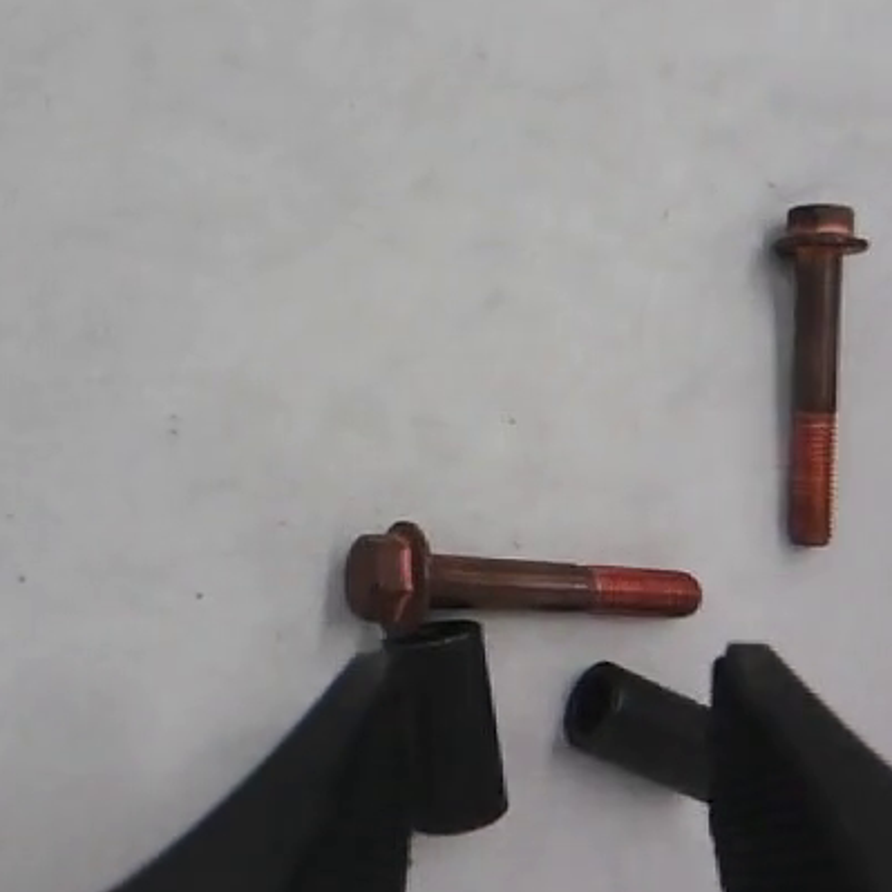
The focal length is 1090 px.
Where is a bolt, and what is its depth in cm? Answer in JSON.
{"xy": [817, 238], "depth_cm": 23.8}
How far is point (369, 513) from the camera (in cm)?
20.4
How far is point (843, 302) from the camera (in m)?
0.258
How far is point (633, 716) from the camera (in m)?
0.209
